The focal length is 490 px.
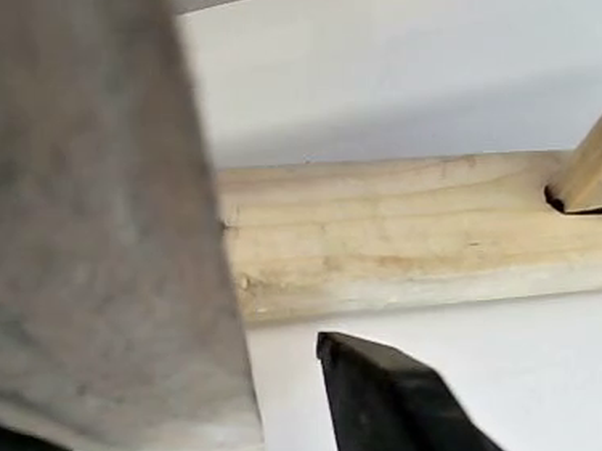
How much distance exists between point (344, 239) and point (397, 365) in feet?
0.18

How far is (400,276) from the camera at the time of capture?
0.12 meters

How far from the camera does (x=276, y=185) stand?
136 mm

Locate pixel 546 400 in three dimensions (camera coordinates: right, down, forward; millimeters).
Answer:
(65, 48, 138)

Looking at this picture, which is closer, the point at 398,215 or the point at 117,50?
the point at 117,50

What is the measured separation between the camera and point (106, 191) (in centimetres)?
6.9

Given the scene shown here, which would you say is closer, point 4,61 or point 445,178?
point 4,61

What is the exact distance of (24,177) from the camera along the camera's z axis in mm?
61

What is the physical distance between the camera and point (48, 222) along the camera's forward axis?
6.5 cm

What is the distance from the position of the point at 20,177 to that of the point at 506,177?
12.5 cm

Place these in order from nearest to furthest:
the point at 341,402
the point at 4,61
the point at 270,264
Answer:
the point at 4,61 < the point at 341,402 < the point at 270,264

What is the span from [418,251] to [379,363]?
58 mm

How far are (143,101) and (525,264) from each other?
0.10 m

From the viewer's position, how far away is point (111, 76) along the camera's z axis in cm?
6.5

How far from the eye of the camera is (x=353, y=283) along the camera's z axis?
0.403ft

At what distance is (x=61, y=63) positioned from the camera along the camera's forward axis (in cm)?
6.0

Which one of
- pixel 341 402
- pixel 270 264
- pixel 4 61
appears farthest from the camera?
pixel 270 264

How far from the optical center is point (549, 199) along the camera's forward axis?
0.473ft

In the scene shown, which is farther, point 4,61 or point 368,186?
point 368,186

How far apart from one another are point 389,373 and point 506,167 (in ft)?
0.30

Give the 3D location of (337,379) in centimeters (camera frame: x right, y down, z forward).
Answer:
(0.7, 2.8, 8.7)

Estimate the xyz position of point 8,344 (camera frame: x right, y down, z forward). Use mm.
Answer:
(-43, 17, 65)

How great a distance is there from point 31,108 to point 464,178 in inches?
4.53
